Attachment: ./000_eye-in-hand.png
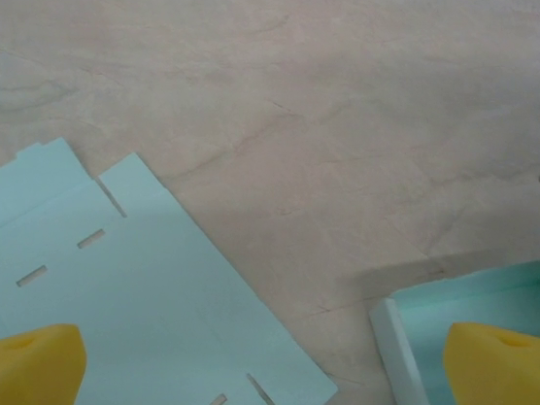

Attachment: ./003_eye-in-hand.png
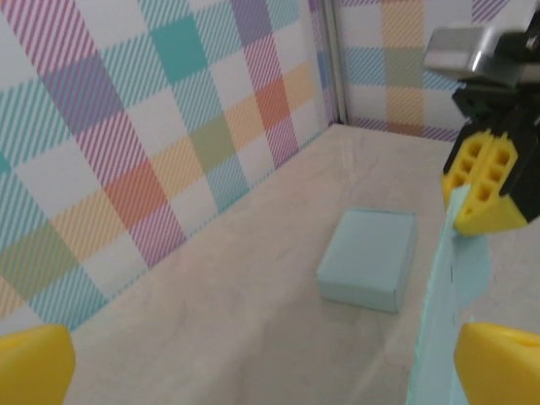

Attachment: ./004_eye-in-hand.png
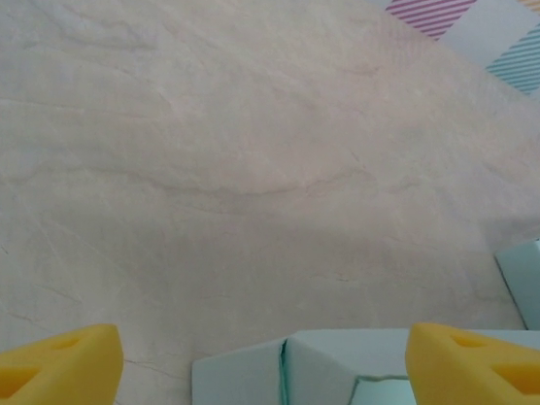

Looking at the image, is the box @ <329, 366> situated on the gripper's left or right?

right

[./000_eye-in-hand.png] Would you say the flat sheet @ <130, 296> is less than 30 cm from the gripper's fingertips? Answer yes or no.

yes

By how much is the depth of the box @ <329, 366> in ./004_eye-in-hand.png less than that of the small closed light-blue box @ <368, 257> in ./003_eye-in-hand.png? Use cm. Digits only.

38.6

